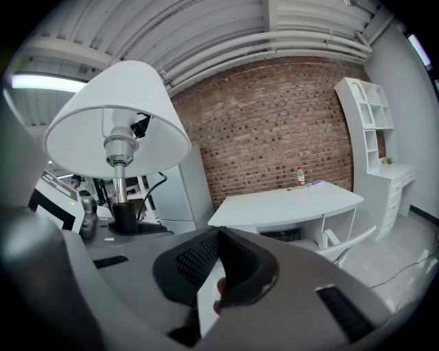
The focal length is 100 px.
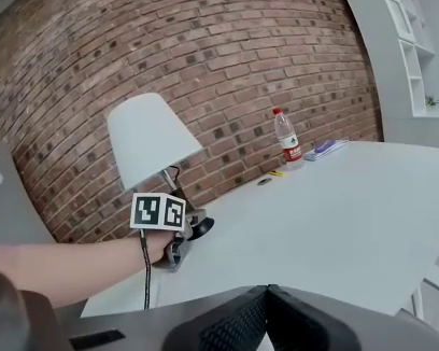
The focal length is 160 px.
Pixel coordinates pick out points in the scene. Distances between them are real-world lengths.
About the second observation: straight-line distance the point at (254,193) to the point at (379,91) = 1145 mm
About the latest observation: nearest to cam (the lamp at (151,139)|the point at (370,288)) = the point at (370,288)
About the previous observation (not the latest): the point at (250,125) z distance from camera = 1185 mm
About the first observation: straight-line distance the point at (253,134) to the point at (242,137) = 142 mm
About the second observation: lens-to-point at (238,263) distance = 270 mm
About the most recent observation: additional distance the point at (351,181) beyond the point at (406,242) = 200 mm
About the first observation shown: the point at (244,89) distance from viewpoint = 1119 mm
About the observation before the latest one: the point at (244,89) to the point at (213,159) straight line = 1037 mm
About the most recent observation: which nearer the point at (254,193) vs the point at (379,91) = the point at (254,193)
